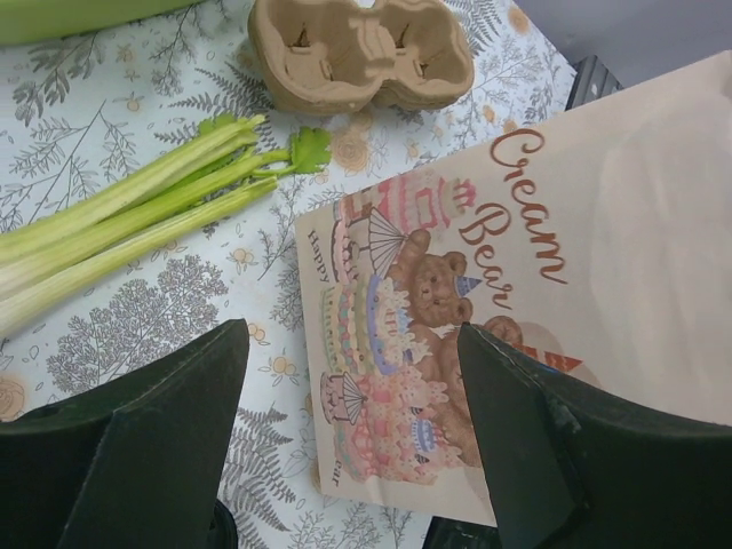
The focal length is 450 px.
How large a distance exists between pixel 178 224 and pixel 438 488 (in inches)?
9.72

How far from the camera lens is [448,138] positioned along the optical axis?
0.50 metres

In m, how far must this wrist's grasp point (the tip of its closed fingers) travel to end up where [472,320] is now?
0.12

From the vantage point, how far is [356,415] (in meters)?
0.30

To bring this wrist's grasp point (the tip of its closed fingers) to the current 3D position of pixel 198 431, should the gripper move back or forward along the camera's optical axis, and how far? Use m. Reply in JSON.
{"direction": "back", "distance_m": 0.044}

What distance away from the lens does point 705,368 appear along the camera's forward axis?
0.570 feet

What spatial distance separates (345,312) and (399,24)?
297 millimetres

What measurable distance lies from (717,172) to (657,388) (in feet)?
0.29

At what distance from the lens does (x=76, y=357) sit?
0.30 m

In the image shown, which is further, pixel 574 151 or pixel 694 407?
pixel 574 151

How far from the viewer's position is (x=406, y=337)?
278 mm

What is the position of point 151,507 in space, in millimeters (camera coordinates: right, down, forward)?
(-38, 42, 82)

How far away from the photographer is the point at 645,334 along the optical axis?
0.613ft

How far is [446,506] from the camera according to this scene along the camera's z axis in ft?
0.85

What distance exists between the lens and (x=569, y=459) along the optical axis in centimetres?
7.3

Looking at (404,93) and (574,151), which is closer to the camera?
(574,151)

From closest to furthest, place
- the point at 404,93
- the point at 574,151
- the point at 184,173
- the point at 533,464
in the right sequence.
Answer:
1. the point at 533,464
2. the point at 574,151
3. the point at 184,173
4. the point at 404,93

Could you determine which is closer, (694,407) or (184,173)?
(694,407)

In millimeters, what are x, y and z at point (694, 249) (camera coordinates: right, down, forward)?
(134, -11, 176)

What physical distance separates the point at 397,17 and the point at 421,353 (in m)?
0.33

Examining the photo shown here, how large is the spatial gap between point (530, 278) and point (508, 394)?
0.441 feet

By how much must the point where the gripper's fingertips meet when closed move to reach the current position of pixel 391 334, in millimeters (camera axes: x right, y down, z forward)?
(23, 17, 136)

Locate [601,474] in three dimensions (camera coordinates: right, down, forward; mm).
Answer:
(35, 28, 64)

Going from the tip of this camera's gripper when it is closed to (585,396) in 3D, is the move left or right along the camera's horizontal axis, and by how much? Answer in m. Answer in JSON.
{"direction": "right", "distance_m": 0.045}

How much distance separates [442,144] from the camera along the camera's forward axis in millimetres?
495

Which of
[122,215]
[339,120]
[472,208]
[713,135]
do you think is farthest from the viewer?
[339,120]

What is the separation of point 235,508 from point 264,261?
0.622 ft
